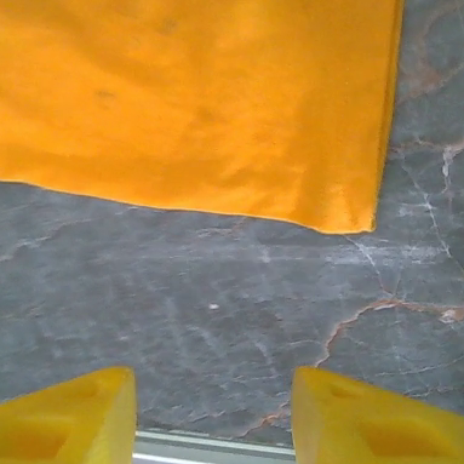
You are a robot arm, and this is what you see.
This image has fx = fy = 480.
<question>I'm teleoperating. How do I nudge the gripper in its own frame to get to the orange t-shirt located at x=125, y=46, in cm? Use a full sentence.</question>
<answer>Your fingertips get to the orange t-shirt located at x=125, y=46 if you move the hand 3.4 cm left, 5.0 cm up and 12.2 cm forward.</answer>
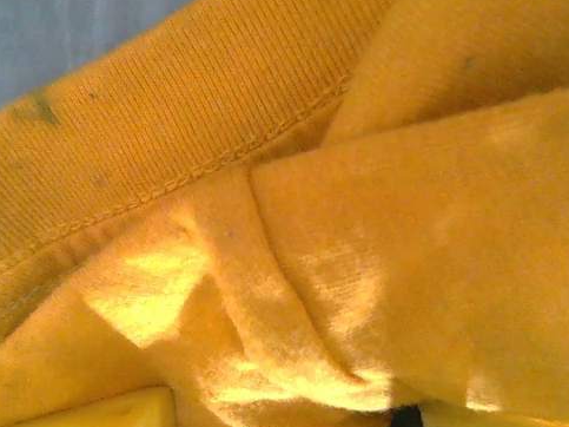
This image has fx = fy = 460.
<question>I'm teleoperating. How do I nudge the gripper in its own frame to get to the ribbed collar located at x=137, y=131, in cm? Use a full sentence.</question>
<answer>Your fingertips get to the ribbed collar located at x=137, y=131 if you move the hand 2.2 cm left, 5.6 cm up and 0.1 cm forward.</answer>
